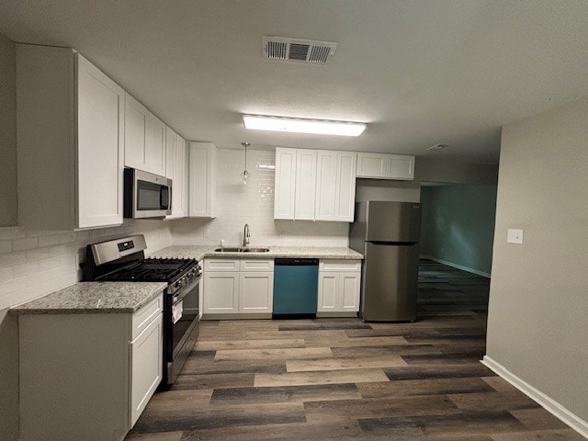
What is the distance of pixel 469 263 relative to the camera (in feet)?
21.8

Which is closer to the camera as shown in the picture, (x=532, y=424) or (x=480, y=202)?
(x=532, y=424)

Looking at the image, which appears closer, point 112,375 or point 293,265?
point 112,375

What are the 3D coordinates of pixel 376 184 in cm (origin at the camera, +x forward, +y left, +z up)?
(414, -136, 60)

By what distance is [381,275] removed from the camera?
3441 mm

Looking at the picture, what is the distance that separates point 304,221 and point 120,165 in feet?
8.67

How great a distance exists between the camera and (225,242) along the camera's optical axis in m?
3.90

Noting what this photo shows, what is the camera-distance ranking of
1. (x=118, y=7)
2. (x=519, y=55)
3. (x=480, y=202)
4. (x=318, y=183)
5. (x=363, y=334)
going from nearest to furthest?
(x=118, y=7)
(x=519, y=55)
(x=363, y=334)
(x=318, y=183)
(x=480, y=202)

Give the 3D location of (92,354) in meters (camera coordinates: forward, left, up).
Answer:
(1.54, 1.24, -0.82)

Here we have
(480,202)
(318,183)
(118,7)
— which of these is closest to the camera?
(118,7)

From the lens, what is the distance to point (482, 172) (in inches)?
172

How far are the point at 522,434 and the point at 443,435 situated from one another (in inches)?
23.1

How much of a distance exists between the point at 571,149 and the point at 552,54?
980 millimetres

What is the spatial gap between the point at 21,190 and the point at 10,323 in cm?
78

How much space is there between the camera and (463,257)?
689 centimetres

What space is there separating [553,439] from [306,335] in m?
2.12

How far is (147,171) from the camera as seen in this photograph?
7.73ft

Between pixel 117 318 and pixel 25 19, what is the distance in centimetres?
165

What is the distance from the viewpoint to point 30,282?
158cm

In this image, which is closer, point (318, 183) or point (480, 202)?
point (318, 183)

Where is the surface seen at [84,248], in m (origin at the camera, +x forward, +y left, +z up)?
(2.03, 1.70, -0.23)

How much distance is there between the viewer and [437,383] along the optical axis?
2.27 m

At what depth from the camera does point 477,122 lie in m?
2.41
